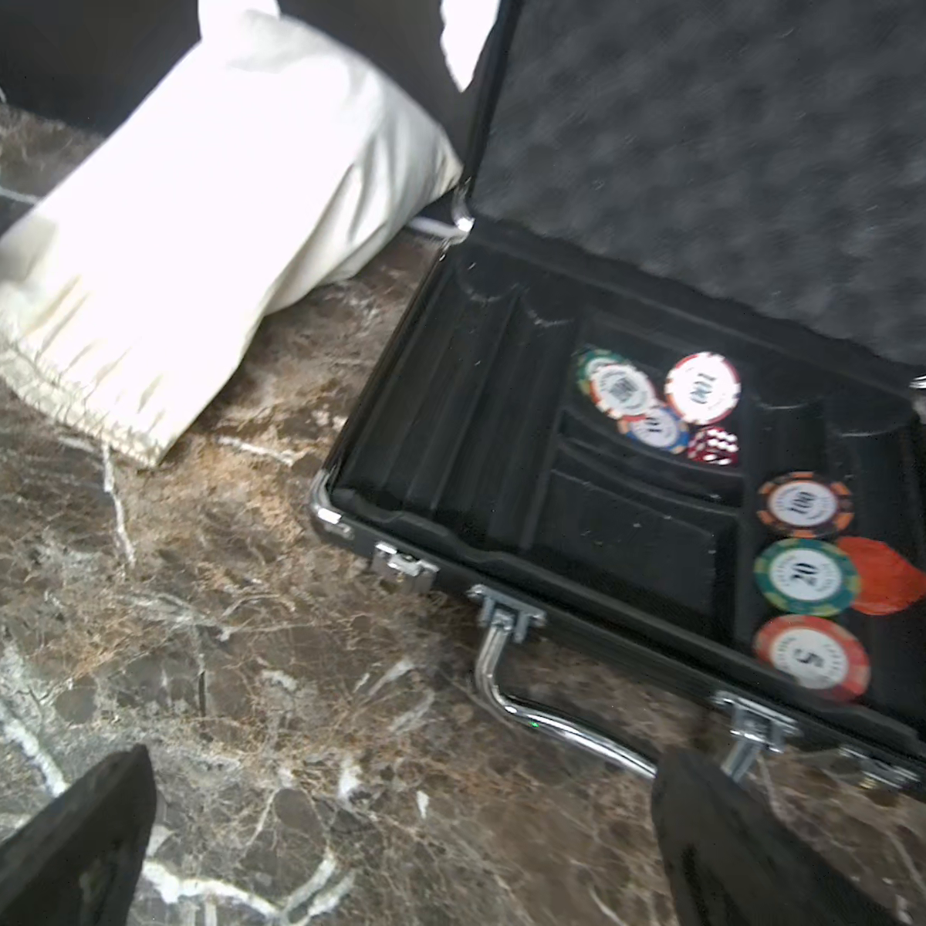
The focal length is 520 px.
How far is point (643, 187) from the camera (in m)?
0.293
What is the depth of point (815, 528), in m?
0.262
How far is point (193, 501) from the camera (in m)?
0.261
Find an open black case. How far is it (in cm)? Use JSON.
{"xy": [785, 161], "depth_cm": 26.5}
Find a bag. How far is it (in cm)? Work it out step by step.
Location: (209, 239)
Edges: (38, 411), (360, 58)
Span in pixels = sqrt((360 - 38)^2 + (411 - 58)^2) = 478 px
Physical span ≈ 26.3 cm
Depth = focal length * physical span / span in pixels = 520 * 26.3 / 478 = 28.6 cm
